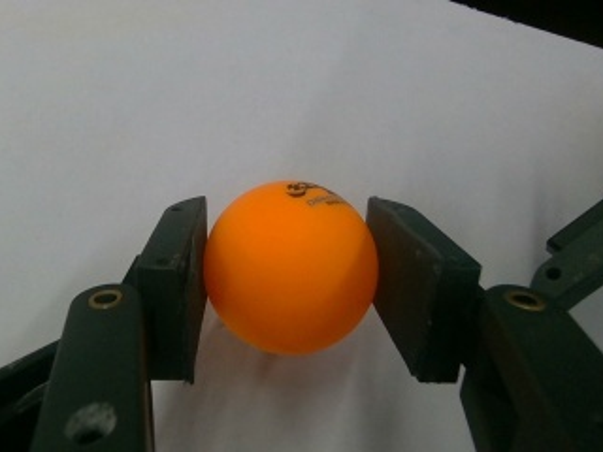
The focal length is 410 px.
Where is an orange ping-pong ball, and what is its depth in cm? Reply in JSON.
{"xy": [289, 264], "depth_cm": 7.9}
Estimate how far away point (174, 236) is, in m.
0.084
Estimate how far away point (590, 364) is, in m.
0.052
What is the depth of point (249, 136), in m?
0.162
